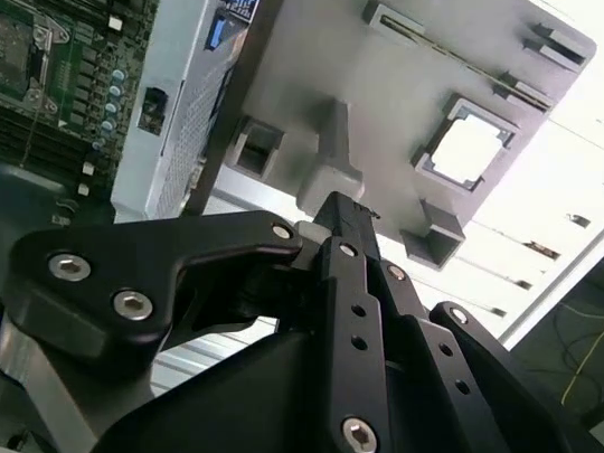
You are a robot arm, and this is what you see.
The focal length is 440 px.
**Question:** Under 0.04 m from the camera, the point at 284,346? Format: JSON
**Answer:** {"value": false}

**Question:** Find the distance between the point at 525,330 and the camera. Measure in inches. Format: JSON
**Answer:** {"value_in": 17.7}

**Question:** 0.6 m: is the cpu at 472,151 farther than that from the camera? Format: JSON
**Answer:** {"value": false}

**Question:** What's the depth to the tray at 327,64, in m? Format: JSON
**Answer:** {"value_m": 0.329}

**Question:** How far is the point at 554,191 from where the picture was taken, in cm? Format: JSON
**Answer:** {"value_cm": 37.5}

